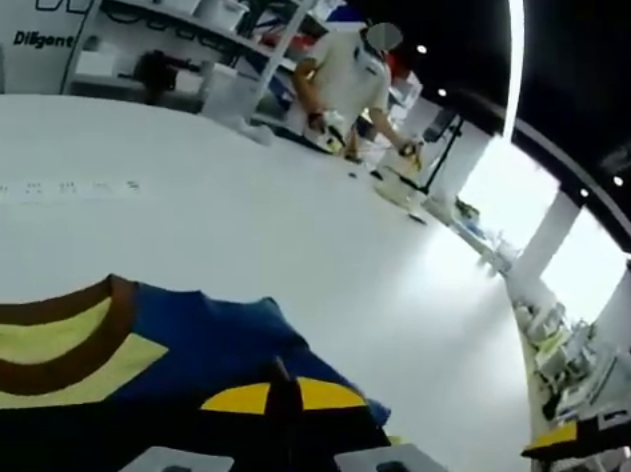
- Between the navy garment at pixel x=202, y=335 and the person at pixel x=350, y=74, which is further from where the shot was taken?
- the person
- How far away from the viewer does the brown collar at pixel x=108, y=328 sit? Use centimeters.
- about 12.9 cm
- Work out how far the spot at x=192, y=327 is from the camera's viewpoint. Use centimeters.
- about 16.7 cm
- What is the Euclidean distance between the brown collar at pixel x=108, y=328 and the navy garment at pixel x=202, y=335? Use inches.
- about 2.4 in
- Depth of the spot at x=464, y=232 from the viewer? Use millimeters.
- about 2677 mm
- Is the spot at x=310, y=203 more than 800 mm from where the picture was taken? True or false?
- false
